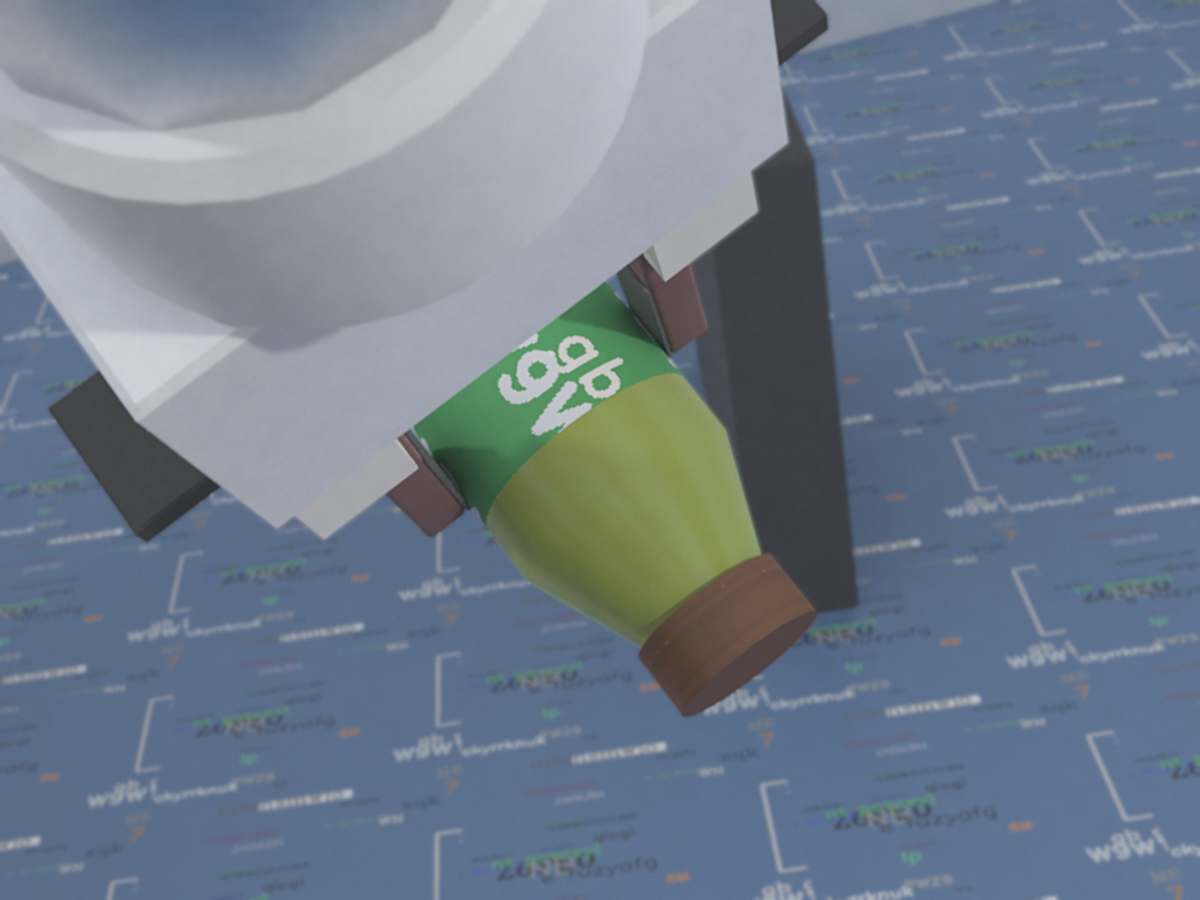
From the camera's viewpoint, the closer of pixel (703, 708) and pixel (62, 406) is pixel (62, 406).
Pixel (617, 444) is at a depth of 38.0 cm.
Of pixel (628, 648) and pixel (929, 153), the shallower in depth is pixel (628, 648).
